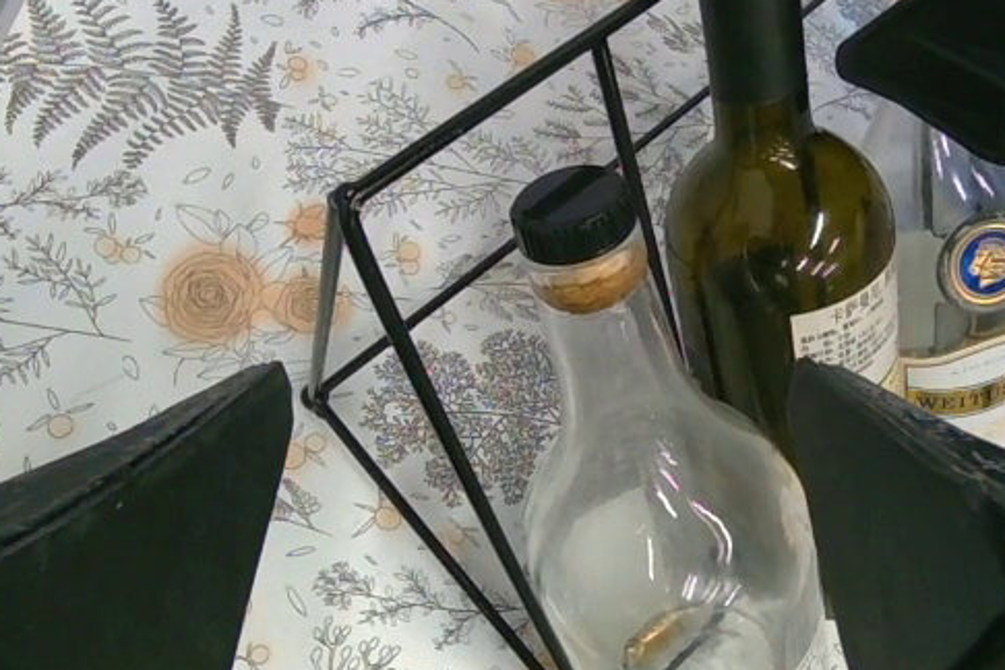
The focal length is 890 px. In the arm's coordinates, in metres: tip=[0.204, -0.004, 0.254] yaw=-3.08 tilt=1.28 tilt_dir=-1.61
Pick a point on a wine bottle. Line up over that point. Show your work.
Wine bottle: at (668, 522)
Where the gripper would land: (370, 528)
Gap right in the picture ≈ 0.066 m
Gap up in the picture ≈ -0.011 m
Picture right, in the arm's axes = (cos(yaw), sin(yaw)) = (cos(-3.08), sin(-3.08)) = (-0.998, -0.062)
Picture up, in the arm's axes = (-sin(yaw), cos(yaw)) = (0.062, -0.998)
Move = gap right * picture right + gap up * picture up = 0.066 * (-0.998, -0.062) + (-0.011) * (0.062, -0.998) = (-0.067, 0.007) m
Target = tip + move = (0.204, -0.004) + (-0.067, 0.007) = (0.137, 0.003) m
Length of the move = sqrt((-0.067)^2 + 0.007^2) = 0.067 m
Already lined up (within 0.02 m)? 0.067 >= 0.02, so no
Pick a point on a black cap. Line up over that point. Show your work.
Black cap: at (571, 216)
Where the gripper would land: (370, 528)
Gap right in the picture ≈ 0.016 m
Gap up in the picture ≈ 0.046 m
Picture right, in the arm's axes = (cos(yaw), sin(yaw)) = (cos(-3.08), sin(-3.08)) = (-0.998, -0.062)
Picture up, in the arm's axes = (-sin(yaw), cos(yaw)) = (0.062, -0.998)
Move = gap right * picture right + gap up * picture up = 0.016 * (-0.998, -0.062) + 0.046 * (0.062, -0.998) = (-0.013, -0.047) m
Target = tip + move = (0.204, -0.004) + (-0.013, -0.047) = (0.191, -0.051) m
Length of the move = sqrt((-0.013)^2 + (-0.047)^2) = 0.049 m
Already lined up (within 0.02 m)? 0.049 >= 0.02, so no
